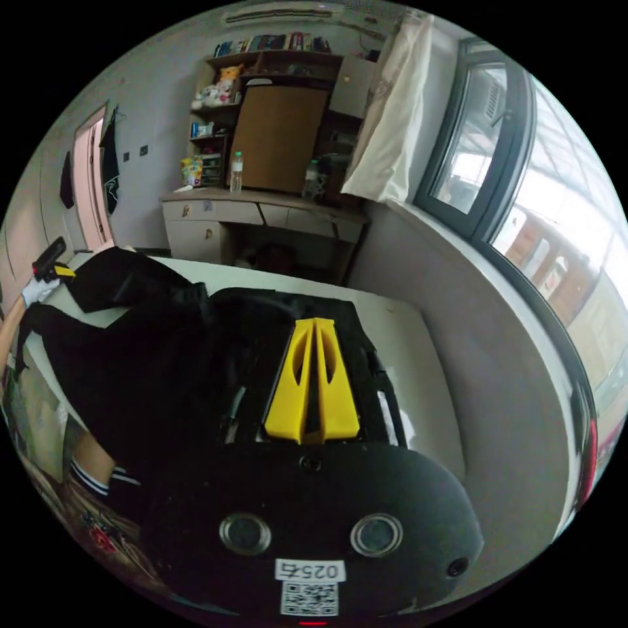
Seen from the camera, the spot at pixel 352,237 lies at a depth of 1.08 m.
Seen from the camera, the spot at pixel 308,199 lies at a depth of 1.02 m.
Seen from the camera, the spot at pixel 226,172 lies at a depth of 1.01 m.
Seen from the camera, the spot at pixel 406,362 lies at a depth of 0.35 m.
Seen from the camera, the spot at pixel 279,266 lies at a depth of 1.67 m.
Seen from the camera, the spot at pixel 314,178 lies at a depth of 0.95 m.
